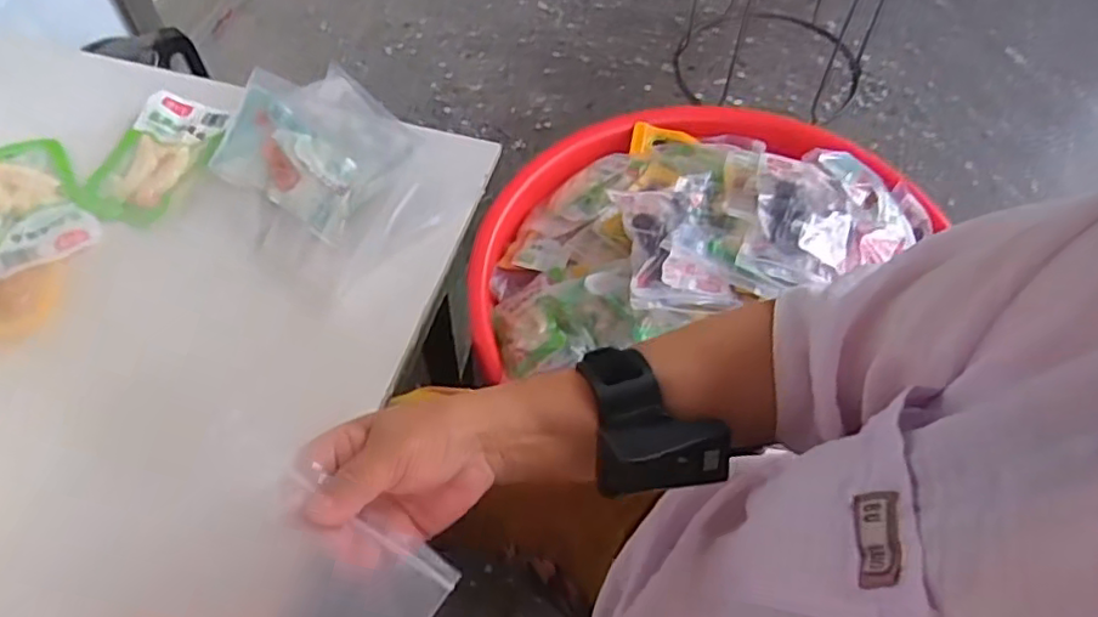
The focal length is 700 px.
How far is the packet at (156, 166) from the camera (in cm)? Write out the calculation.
Opposite edges: (198, 103), (109, 221)
Physical size ~ 12.6 cm
Apparent size = sqrt((198 - 109)**2 + (221 - 103)**2) = 148 px
Depth = focal length * physical size / apparent size = 700 * 12.6 / 148 = 59.6 cm
